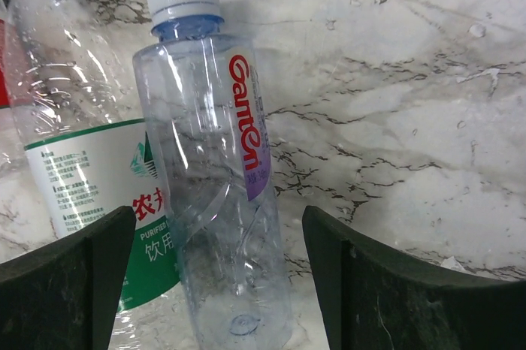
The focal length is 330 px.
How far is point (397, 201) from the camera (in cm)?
16.3
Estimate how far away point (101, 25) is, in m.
0.196
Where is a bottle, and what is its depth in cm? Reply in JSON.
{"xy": [194, 70], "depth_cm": 13.7}
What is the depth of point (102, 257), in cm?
11.3
